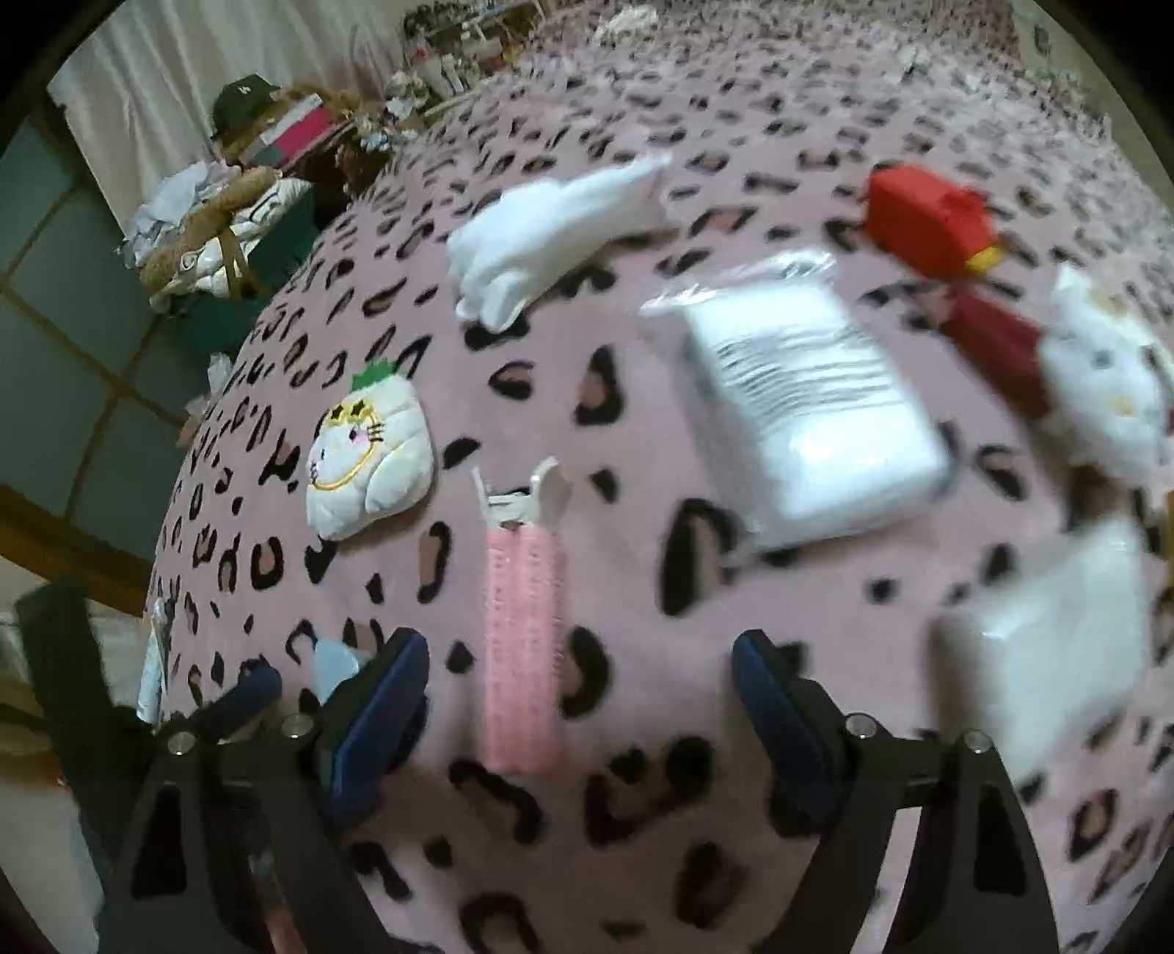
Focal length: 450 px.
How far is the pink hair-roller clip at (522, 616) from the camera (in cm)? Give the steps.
True span ~ 2.5 cm
Edges: (484, 618), (561, 616)
Span in pixels = sqrt((561 - 484)**2 + (618 - 616)**2) = 77 px
Depth = focal length * true span / span in pixels = 450 * 2.5 / 77 = 14.6 cm
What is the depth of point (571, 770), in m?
0.133
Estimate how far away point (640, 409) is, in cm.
16.5
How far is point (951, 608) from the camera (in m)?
0.104
